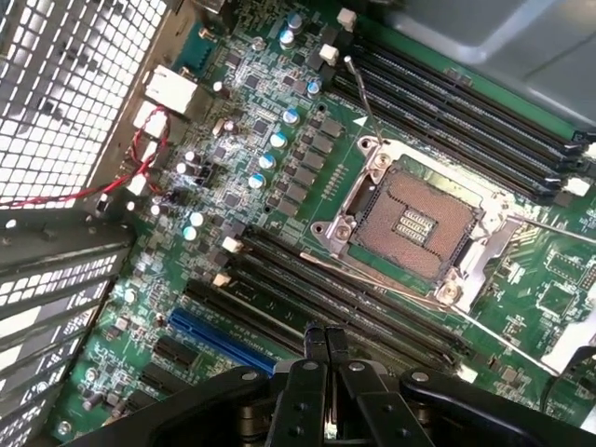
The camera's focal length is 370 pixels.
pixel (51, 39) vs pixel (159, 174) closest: pixel (51, 39)
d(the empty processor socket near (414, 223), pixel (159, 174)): 15.3 centimeters
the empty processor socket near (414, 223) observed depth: 21.0 centimeters
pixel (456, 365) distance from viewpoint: 20.3 centimeters
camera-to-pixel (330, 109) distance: 21.0 centimeters
